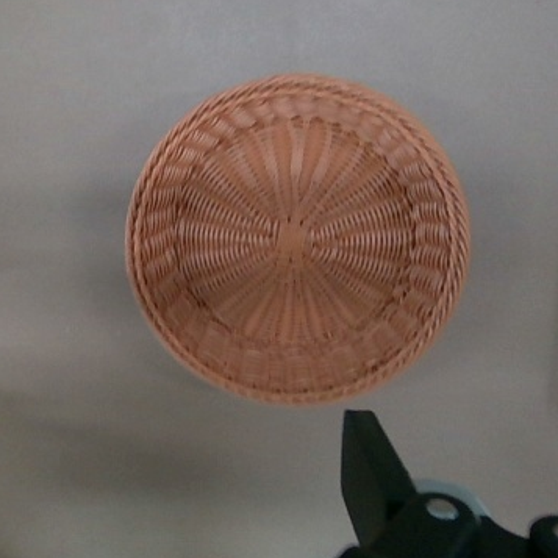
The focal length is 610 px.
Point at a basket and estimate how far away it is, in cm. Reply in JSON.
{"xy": [297, 225], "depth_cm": 56.0}
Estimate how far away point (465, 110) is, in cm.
53.6
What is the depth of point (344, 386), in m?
0.546
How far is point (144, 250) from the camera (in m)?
0.541
